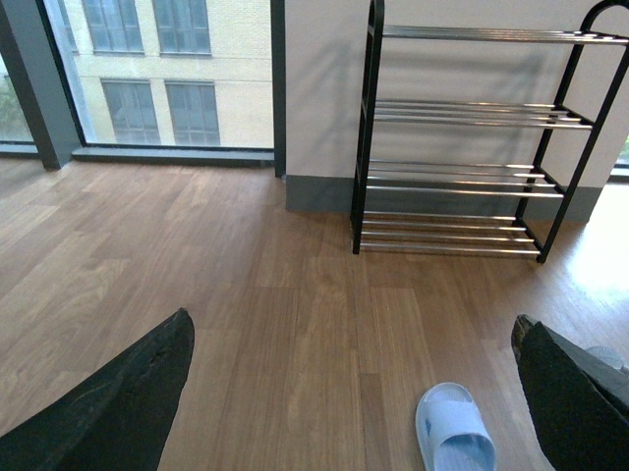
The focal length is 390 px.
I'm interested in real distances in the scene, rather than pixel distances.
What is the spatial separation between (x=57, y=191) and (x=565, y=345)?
60.29 inches

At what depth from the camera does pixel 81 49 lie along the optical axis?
171.5 cm

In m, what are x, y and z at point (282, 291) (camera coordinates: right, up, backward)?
(-0.071, -0.117, -0.886)

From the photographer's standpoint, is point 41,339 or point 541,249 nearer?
point 41,339

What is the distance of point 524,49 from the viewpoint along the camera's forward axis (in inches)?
36.98

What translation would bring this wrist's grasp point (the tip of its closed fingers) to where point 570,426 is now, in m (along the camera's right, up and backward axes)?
(0.043, -0.016, 0.023)

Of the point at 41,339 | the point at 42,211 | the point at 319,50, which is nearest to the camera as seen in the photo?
the point at 41,339

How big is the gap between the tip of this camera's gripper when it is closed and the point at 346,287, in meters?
0.804

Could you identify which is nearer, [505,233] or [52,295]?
[52,295]

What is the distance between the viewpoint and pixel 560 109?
3.246 feet

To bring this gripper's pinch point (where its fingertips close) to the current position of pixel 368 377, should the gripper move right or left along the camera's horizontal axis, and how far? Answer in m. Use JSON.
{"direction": "right", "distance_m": 0.087}

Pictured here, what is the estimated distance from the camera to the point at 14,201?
124.0 cm

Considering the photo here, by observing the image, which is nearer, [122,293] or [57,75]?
[122,293]

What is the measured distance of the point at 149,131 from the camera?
1.758 metres

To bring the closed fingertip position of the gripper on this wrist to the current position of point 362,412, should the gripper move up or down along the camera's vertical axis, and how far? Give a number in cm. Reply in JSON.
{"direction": "down", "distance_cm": 26.2}

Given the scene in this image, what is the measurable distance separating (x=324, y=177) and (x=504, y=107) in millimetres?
509

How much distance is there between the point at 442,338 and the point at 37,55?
1607 millimetres

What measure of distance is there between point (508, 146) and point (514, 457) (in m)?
0.819

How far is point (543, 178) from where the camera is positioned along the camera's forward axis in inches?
42.48

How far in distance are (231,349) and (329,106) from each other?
672 mm

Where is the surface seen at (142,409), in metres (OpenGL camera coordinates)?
(-0.034, -0.033, -0.077)

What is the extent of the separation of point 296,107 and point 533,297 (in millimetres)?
750

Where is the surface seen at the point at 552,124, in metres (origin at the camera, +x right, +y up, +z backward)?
(0.578, 0.281, -0.941)

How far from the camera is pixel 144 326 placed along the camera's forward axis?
2.573 feet

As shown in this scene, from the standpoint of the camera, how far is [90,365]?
0.701 meters

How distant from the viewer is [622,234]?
1103 millimetres

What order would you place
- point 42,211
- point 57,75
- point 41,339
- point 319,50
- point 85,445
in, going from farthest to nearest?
point 57,75
point 42,211
point 319,50
point 41,339
point 85,445
